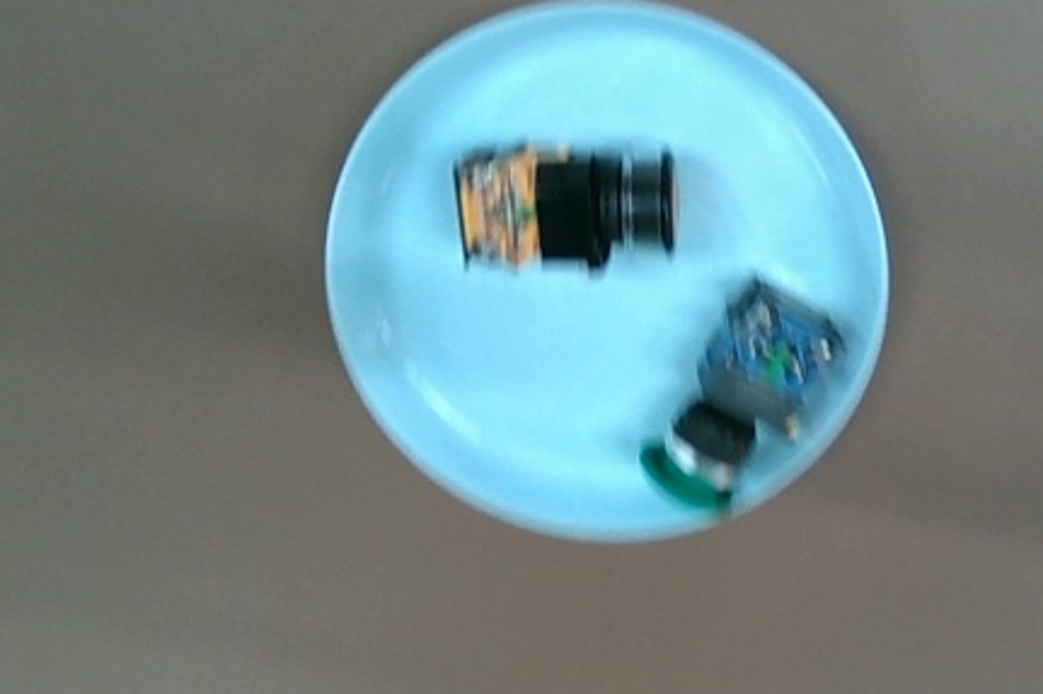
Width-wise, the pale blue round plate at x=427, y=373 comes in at 187 millimeters.
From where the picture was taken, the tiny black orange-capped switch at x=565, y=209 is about 287 millimeters away.
